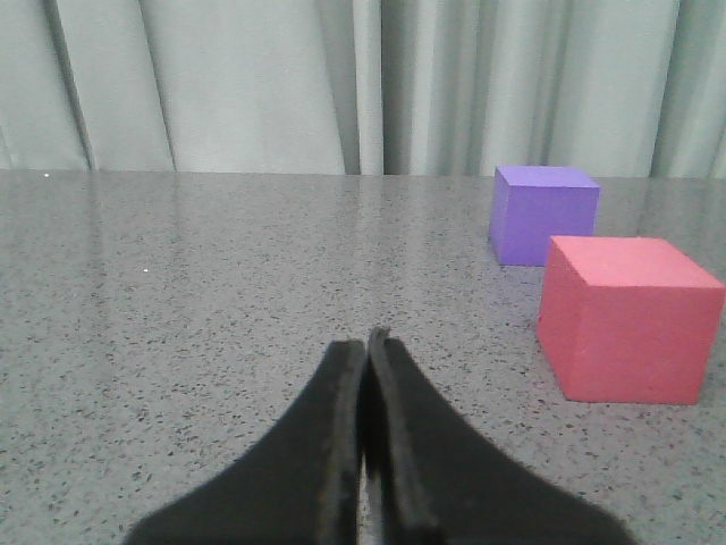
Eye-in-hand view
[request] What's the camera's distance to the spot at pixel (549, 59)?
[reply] 63.7 centimeters
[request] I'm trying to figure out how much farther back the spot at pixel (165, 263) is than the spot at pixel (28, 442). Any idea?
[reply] 17.0 centimeters
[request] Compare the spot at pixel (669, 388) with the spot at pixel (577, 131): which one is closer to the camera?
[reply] The spot at pixel (669, 388)
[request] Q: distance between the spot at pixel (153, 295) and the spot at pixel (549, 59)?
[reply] 50.9 centimeters
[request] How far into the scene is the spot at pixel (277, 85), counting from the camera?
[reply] 60.7 centimeters
